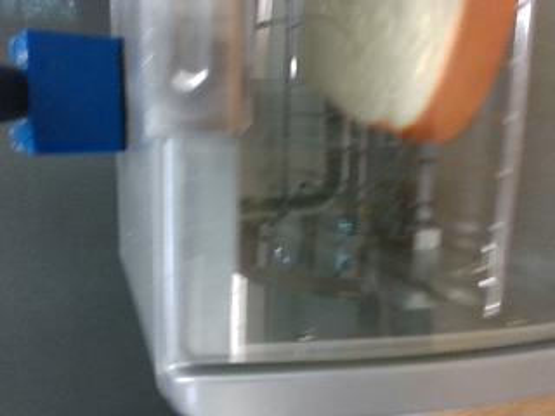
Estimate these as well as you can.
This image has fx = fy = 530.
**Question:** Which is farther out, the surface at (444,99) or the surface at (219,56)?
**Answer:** The surface at (444,99)

